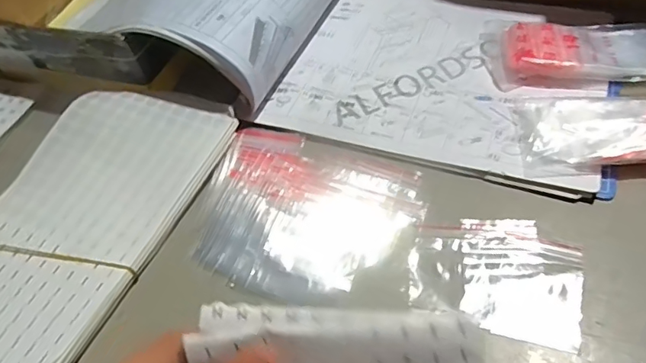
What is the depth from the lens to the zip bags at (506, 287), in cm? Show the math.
Edges: (407, 257), (582, 301)
Real size across the line of sight ≈ 11.3 cm
Size in the image = √((582 − 407)² + (301 − 257)²) = 180 px
Focal length ≈ 500 px
Depth = focal length × real size ÷ size in the image = 500 × 11.3 ÷ 180 = 31.4 cm
